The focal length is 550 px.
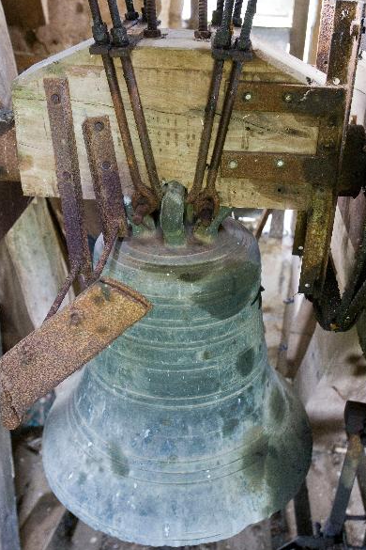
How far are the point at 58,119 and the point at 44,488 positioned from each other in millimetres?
1679

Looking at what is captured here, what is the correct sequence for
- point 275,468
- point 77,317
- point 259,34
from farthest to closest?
point 259,34
point 275,468
point 77,317

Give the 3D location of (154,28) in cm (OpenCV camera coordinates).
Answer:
(-5, -44, 97)

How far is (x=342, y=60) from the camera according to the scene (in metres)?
0.92

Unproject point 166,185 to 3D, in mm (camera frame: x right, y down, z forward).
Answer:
(-30, -164, 1003)

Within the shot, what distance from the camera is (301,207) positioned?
1031 millimetres

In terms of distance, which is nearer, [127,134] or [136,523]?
[127,134]

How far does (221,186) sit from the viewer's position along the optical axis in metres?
1.02

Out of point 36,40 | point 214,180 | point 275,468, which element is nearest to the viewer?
point 214,180

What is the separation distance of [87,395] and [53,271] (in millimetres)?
908

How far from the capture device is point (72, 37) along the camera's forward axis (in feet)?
6.49

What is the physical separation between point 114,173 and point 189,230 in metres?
0.19

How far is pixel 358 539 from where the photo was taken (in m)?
2.24

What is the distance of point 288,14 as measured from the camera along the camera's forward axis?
100 inches

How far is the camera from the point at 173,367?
113cm

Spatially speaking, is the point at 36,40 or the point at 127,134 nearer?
the point at 127,134

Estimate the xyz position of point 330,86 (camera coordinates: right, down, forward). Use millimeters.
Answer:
(251, -321, 917)

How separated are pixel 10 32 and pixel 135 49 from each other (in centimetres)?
126

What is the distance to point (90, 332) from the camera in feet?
2.73

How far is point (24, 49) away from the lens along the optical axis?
6.47 feet

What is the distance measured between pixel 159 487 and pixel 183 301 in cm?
41

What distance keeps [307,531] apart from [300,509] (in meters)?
0.09
